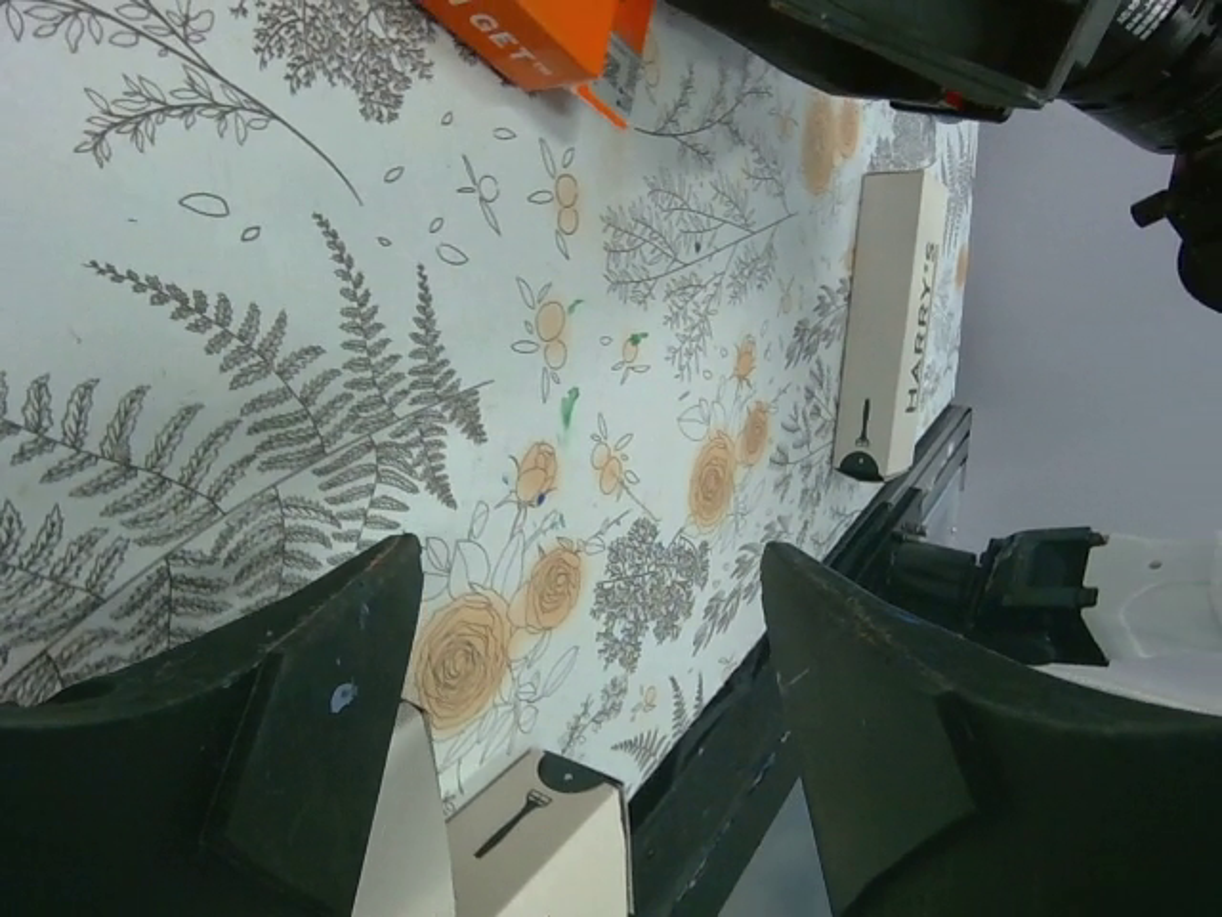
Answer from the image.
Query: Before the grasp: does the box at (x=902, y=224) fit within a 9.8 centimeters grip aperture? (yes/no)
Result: yes
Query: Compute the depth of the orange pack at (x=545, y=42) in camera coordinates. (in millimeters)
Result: Somewhere near 164 millimeters.
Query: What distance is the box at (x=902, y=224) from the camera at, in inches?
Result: Looks like 15.8 inches.
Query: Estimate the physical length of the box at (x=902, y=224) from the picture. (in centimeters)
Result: around 16.7 centimeters
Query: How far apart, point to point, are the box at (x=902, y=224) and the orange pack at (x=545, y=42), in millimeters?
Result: approx 297 millimeters
